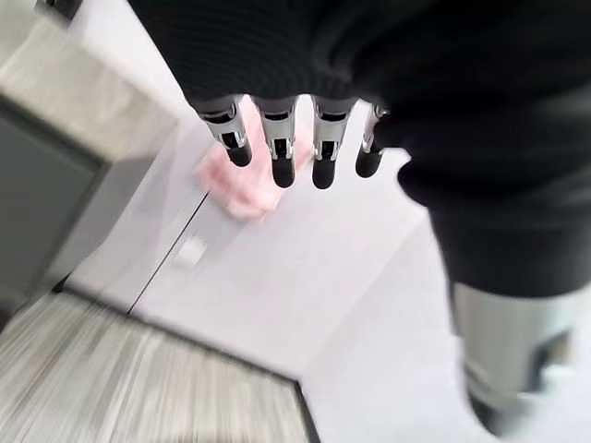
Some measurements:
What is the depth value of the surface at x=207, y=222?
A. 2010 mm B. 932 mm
B

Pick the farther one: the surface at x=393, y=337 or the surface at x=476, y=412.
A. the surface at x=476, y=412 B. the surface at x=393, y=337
B

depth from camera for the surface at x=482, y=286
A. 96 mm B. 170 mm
A

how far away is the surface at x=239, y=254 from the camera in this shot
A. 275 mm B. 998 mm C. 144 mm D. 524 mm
B

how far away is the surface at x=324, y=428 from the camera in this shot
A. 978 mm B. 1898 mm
A

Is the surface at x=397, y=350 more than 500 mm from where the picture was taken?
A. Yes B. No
A

